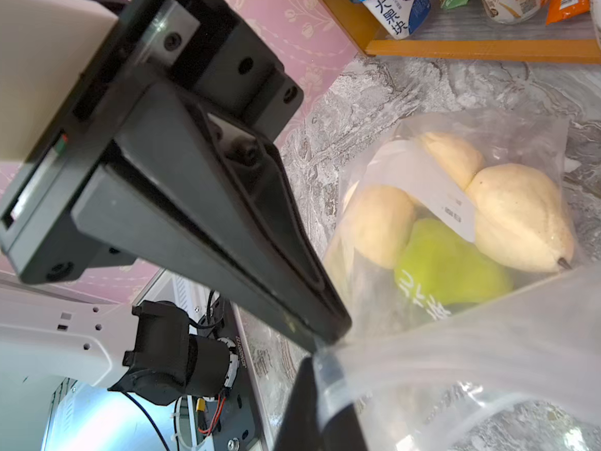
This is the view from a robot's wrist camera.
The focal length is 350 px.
fingertip plane to the pear at (526, 239):
139 millimetres
end effector lateral offset to the pear at (526, 239):
right: 146 millimetres
